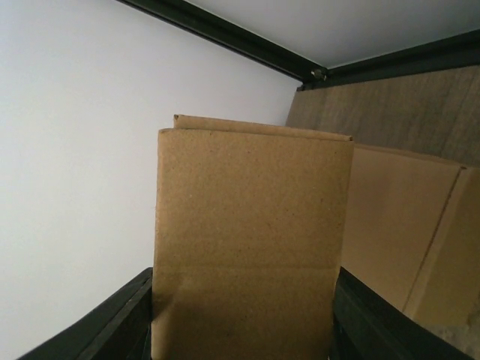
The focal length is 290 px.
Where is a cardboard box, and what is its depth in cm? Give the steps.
Position in the image: (252, 195)
Edges: (155, 237), (340, 245)
Size in the image = √((340 - 155)² + (245 - 237)²) = 185 px
Actual size ≈ 4.9 cm
Depth = focal length × actual size / size in the image = 290 × 4.9 / 185 = 7.7 cm
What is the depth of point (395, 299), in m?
0.170
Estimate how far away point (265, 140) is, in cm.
7.4
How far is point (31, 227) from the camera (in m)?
0.423
